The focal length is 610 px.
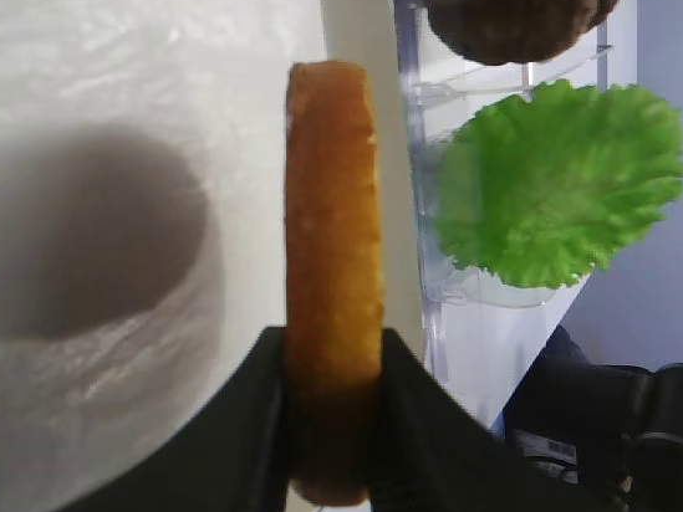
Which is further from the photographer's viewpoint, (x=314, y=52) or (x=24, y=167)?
(x=314, y=52)

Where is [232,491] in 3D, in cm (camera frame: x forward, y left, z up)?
(6.4, 1.1, -2.4)

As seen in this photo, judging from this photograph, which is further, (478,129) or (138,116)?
(478,129)

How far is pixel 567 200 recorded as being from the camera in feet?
0.966

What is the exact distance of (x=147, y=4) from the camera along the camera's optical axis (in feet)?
0.526

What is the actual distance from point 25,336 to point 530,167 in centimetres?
22.0

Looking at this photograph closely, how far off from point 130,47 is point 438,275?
7.69 inches

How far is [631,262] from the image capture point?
1.271 m

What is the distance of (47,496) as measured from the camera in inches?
6.00

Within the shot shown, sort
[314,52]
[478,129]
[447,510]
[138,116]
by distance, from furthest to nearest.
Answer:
[478,129]
[314,52]
[138,116]
[447,510]

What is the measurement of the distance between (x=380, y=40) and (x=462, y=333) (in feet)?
0.653

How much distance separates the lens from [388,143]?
23.5 cm

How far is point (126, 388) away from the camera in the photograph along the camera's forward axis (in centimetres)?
16.8

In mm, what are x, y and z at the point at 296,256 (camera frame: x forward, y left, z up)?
(100, 7, 0)

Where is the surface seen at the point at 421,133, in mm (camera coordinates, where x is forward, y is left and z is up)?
(291, -38, 59)

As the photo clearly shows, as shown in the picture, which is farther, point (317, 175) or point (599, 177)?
point (599, 177)

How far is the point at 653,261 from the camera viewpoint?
4.086 feet

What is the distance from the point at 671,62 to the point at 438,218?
854 millimetres

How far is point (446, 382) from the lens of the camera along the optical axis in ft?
1.155

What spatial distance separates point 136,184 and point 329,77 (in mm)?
79

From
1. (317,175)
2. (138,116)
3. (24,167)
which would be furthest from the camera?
(138,116)

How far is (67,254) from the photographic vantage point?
15.0 centimetres
